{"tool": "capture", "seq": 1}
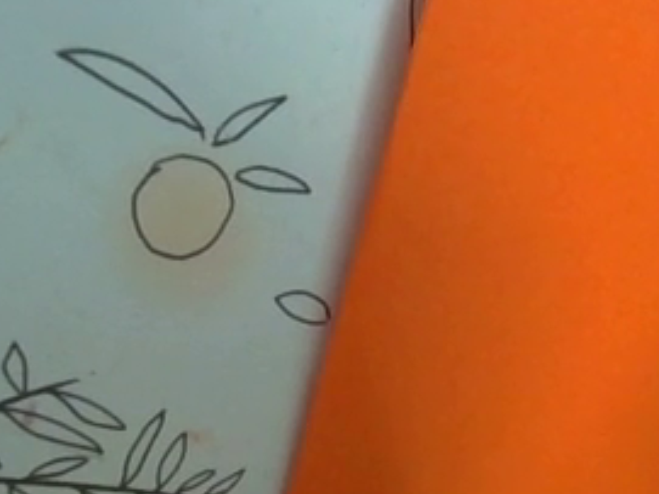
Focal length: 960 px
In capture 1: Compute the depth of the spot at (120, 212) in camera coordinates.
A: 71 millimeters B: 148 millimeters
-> A
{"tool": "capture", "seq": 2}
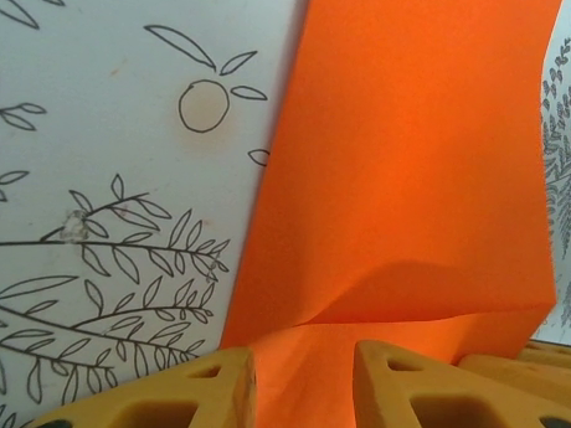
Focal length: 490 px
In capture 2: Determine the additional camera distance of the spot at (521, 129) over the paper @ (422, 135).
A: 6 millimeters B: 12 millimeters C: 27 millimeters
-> C
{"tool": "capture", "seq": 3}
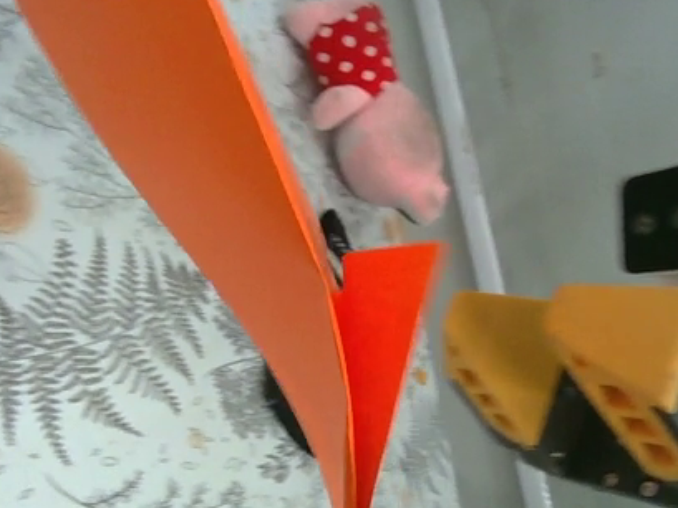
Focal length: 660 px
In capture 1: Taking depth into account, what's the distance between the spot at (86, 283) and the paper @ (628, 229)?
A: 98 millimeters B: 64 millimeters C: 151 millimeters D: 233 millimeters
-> B
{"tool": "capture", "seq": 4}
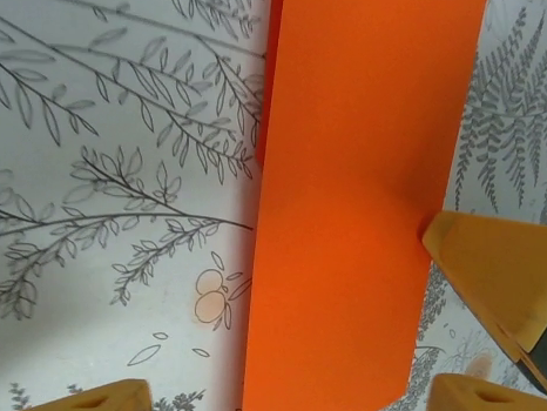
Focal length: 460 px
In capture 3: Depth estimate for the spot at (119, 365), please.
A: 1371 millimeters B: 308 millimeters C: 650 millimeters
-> B
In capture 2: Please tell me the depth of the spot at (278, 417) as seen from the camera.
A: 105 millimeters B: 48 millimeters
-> A
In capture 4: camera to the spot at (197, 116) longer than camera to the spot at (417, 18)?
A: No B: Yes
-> A
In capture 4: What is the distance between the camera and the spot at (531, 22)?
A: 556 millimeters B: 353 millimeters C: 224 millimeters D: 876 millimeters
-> C
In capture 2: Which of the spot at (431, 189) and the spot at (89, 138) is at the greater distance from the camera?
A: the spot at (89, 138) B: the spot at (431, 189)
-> B
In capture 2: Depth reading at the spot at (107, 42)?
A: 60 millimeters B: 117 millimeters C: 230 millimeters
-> A
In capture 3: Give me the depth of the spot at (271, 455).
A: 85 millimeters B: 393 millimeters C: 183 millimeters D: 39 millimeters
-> B
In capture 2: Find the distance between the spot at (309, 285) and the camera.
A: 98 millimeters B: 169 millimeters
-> A
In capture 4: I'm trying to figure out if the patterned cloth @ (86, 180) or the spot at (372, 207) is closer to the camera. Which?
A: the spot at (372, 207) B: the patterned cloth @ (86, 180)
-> B
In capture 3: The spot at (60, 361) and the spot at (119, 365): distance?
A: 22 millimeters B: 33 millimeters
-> B
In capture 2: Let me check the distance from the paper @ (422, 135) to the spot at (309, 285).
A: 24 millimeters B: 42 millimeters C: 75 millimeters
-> B
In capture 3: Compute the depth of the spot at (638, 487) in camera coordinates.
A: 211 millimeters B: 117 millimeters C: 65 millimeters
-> A
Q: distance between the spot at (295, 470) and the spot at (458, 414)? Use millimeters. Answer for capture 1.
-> 20 millimeters
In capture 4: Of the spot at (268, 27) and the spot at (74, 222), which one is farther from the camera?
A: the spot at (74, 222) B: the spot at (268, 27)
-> B
